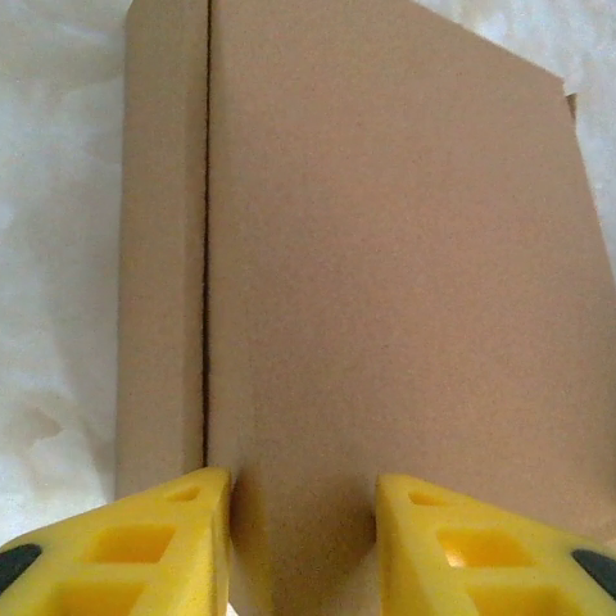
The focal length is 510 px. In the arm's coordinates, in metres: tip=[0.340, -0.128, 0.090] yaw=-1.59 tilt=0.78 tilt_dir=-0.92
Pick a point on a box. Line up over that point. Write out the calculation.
Box: pixel (416, 317)
Spot straight below the gripper: (305, 496)
Error right in the image ≈ 0.032 m
Error up in the image ≈ 0.033 m
Image right, in the arm's axes = (cos(yaw), sin(yaw)) = (cos(-1.59), sin(-1.59)) = (-0.019, -1.000)
Image up, in the arm's axes = (-sin(yaw), cos(yaw)) = (1.000, -0.019)
Move = error right · image right + error up · image up = 0.032 · (-0.019, -1.000) + 0.033 · (1.000, -0.019) = (0.032, -0.033) m
New position = tip + move = (0.340, -0.128) + (0.032, -0.033) = (0.372, -0.161) m
Distance to move = √(0.032² + (-0.033)²) = 0.046 m
Lined up before moving (within 0.02 m)? 0.046 ≥ 0.02, so no
